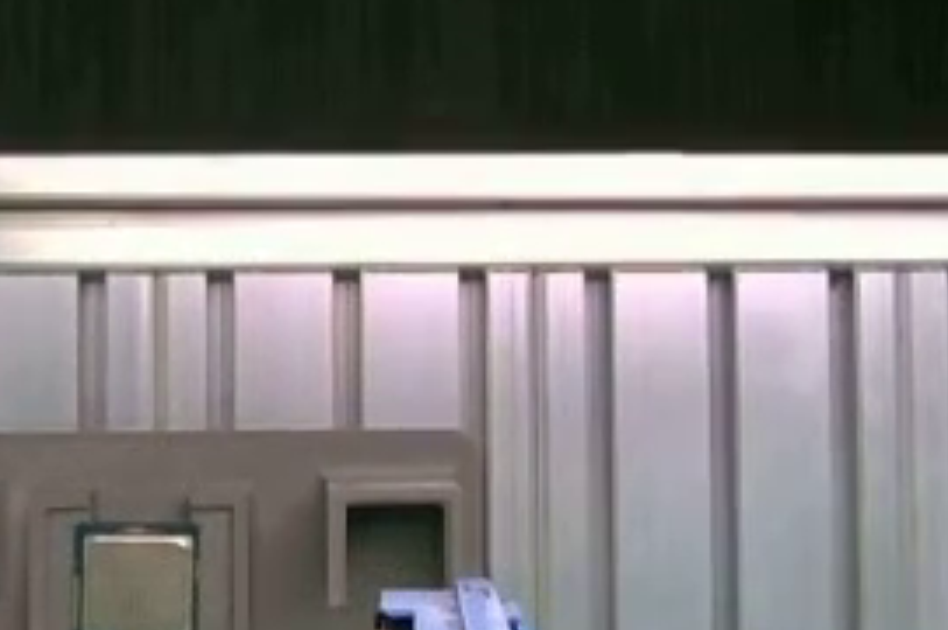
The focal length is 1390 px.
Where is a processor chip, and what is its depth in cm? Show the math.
Position in the image: (134, 572)
Opposite edges: (78, 588), (197, 588)
Apparent size = 197 - 78 = 119 px
Real size ≈ 3.5 cm
Distance = focal length × real size / apparent size = 1390 × 3.5 / 119 = 40.9 cm
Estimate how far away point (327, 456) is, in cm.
42.5
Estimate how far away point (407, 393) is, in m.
0.435
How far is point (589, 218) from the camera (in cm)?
44.2
